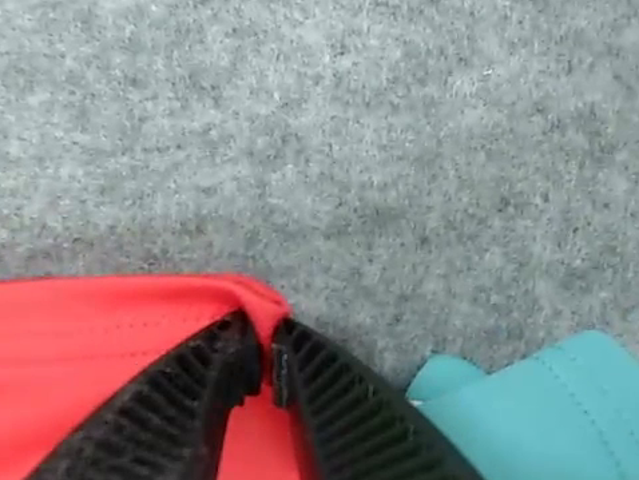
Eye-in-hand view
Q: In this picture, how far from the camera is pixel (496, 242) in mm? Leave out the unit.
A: 163
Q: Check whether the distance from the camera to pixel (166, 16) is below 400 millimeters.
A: yes
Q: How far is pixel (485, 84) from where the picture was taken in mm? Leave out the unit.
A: 163
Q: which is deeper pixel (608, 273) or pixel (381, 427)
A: pixel (608, 273)
